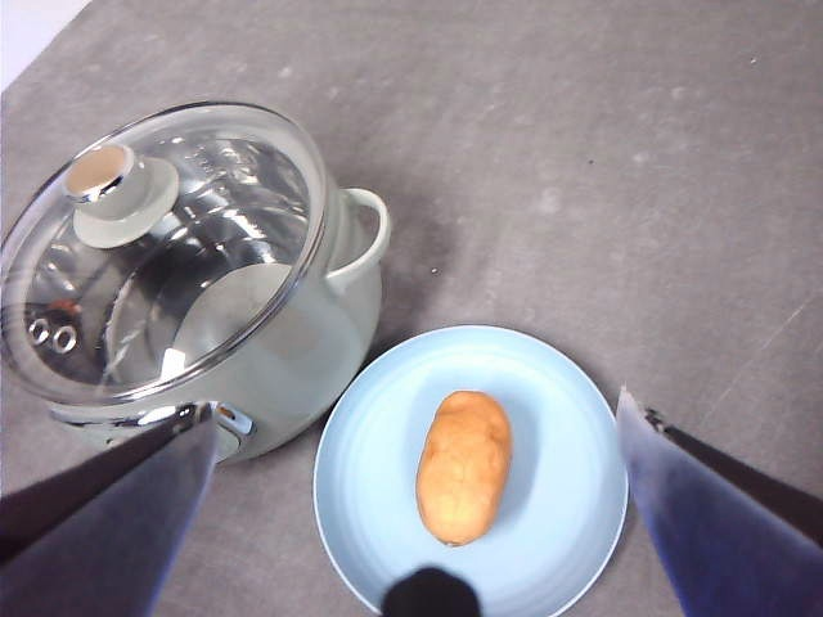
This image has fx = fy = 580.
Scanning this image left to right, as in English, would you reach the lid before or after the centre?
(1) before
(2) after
(1) before
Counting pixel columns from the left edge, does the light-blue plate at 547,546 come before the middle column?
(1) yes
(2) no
(2) no
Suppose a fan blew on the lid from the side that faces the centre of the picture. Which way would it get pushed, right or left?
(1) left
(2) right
(1) left
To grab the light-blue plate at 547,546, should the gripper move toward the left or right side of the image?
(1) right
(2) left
(1) right
